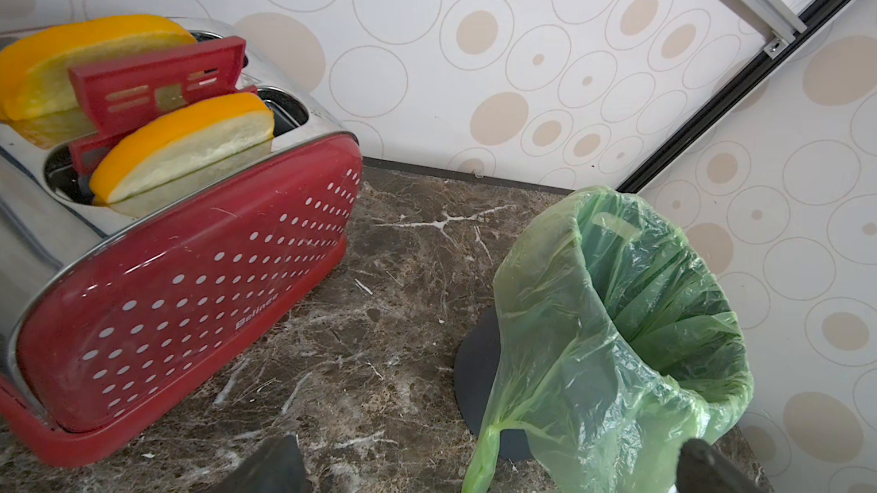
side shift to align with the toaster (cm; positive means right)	-18.7
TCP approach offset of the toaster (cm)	9.1
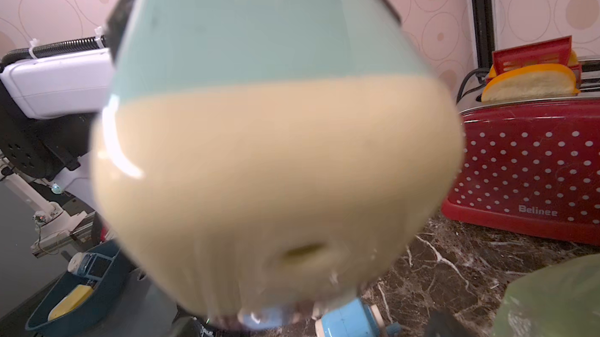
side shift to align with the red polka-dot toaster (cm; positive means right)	+31.4
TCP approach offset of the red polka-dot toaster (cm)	24.9
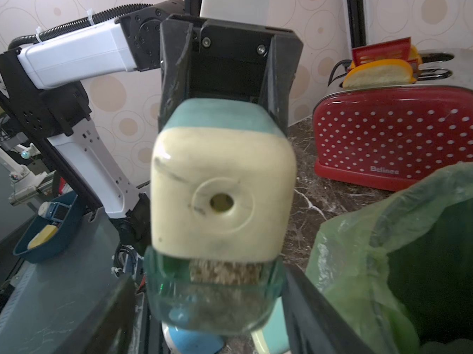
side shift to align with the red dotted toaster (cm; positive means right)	+30.0
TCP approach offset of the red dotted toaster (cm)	30.3
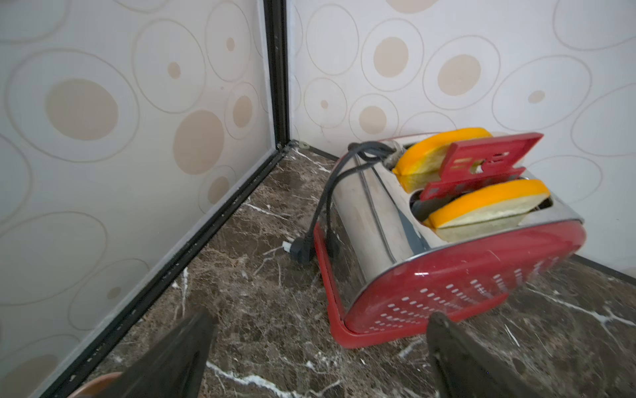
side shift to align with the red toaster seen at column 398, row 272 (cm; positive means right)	+6.7
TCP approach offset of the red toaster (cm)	7.2
